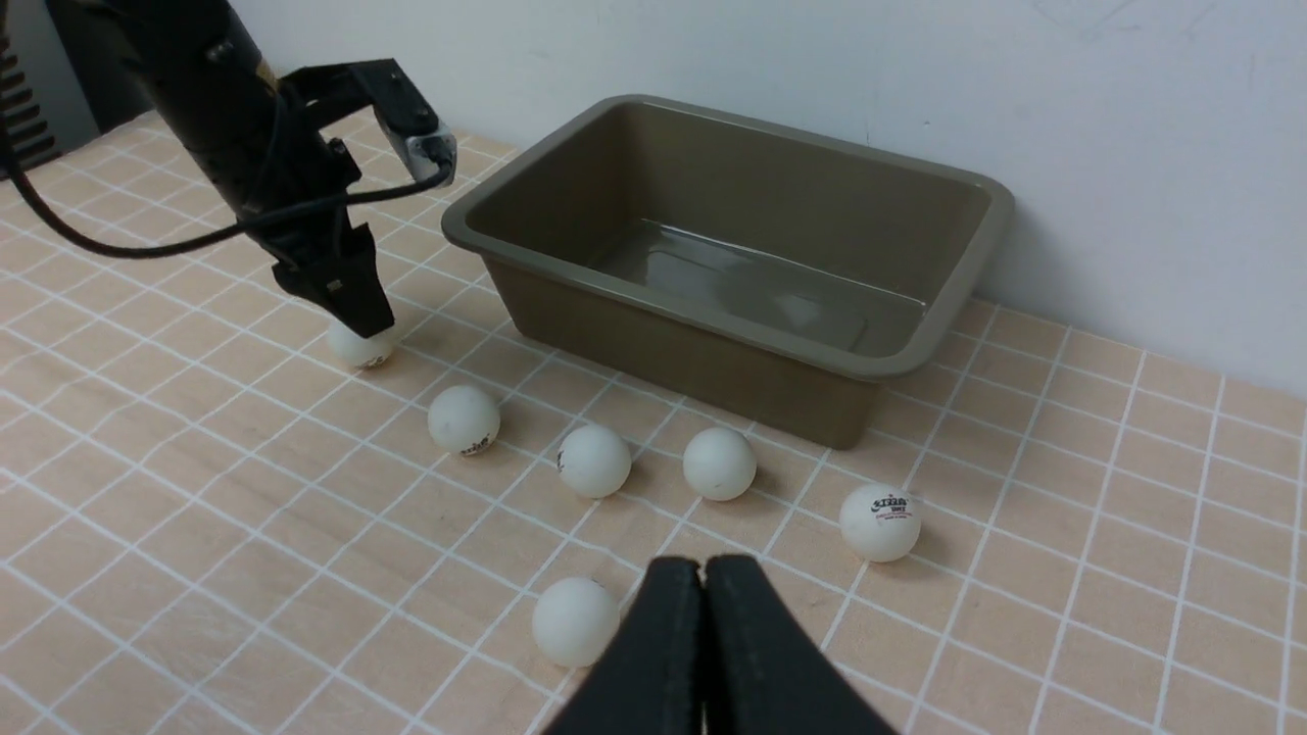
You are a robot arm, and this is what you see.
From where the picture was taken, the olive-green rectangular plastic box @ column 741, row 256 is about 27 inches away.
